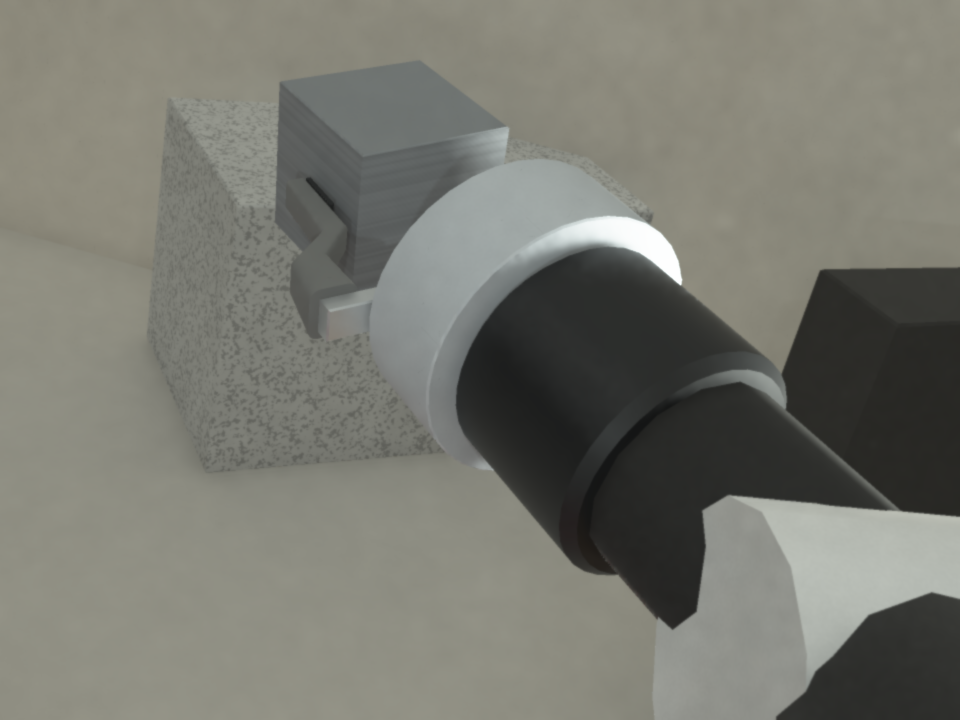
**Question:** The block @ (379,153) — depth?
Options: 512 millimeters | 359 millimeters
**Answer:** 359 millimeters

**Question:** Is it more than 200 millimeters from the camera to the spot at (500,362)?
Options: Yes | No
**Answer:** Yes

**Question:** Say whether the spot at (934,716) is located less than 330 millimeters from the camera that shot this.
Options: Yes | No
**Answer:** Yes

**Question:** Based on this photo, what's the distance between the block @ (379,153) and the spot at (689,1)?
Options: 2303 millimeters | 4011 millimeters | 1323 millimeters | 760 millimeters
**Answer:** 2303 millimeters

**Question:** please estimate depth for the spot at (871,402)
Options: 446 millimeters | 892 millimeters | 223 millimeters | 1785 millimeters
**Answer:** 1785 millimeters

**Question:** Which of the spot at (394,103) and the spot at (249,311) is the camera farther from?
Options: the spot at (394,103) | the spot at (249,311)
**Answer:** the spot at (249,311)

**Question:** How far from the camera would you say the spot at (751,324) is?
Options: 2797 millimeters | 1983 millimeters | 5564 millimeters | 3945 millimeters
**Answer:** 2797 millimeters

**Question:** Check whether the distance from the camera to the spot at (689,1) exceeds 2000 millimeters.
Options: Yes | No
**Answer:** Yes

